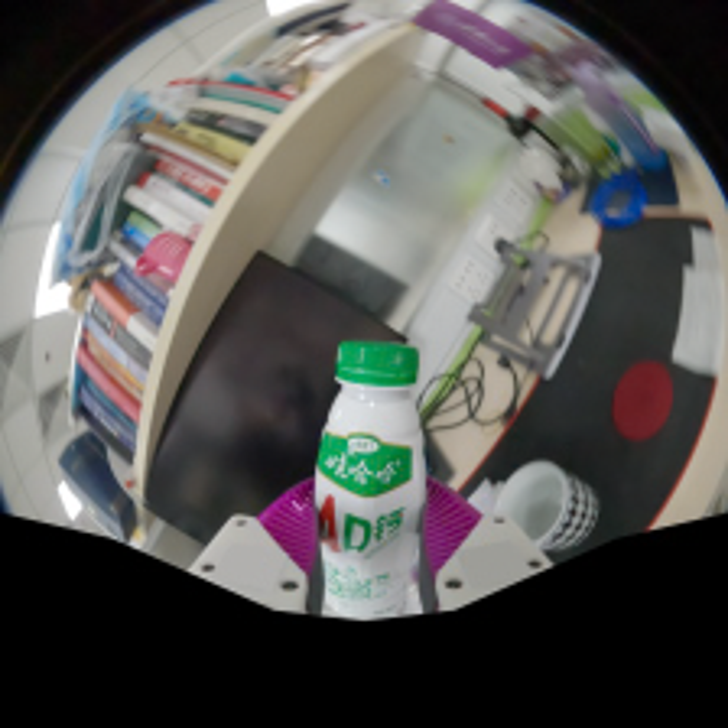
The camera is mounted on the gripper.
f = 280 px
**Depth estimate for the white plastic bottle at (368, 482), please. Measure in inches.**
3.8 in

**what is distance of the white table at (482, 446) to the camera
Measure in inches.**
16.7 in

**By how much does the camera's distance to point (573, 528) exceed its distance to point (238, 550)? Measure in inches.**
3.5 in

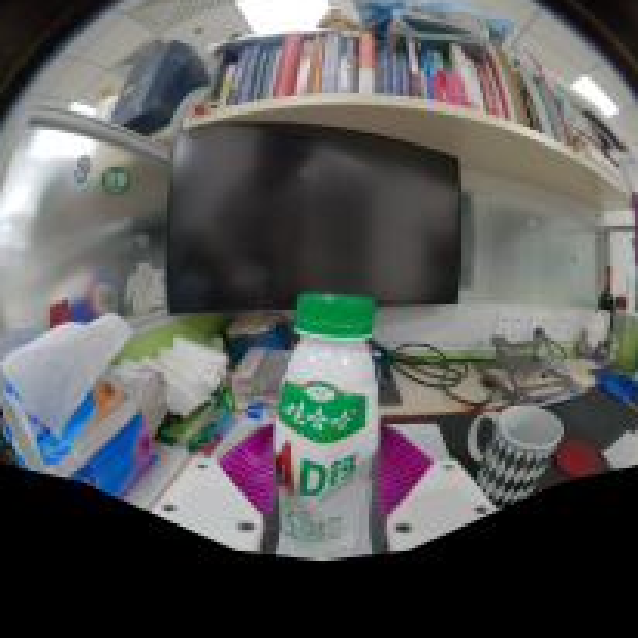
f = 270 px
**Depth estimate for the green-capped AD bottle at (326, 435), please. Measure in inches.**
3.9 in

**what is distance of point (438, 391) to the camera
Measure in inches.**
18.7 in

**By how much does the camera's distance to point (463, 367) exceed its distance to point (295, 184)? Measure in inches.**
6.3 in

